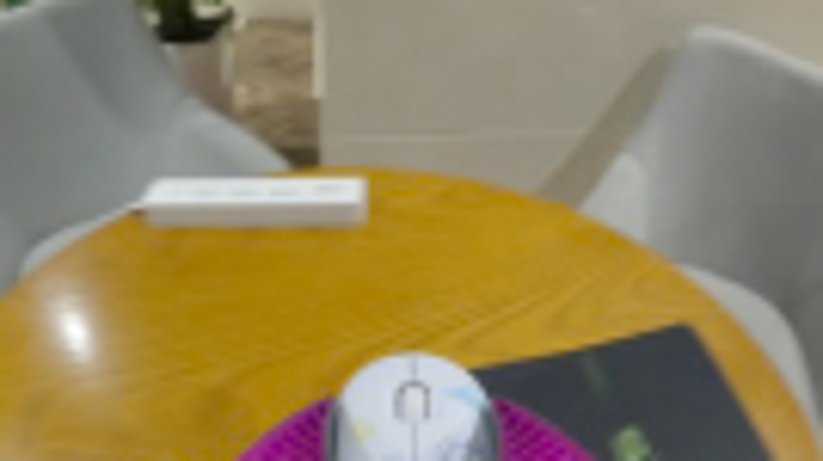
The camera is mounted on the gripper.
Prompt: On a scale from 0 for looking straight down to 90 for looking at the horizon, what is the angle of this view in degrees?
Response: 49 deg.

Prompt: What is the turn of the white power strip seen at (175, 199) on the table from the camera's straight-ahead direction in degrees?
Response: 83 deg.

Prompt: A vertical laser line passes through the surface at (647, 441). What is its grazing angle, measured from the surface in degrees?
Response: 90 deg.

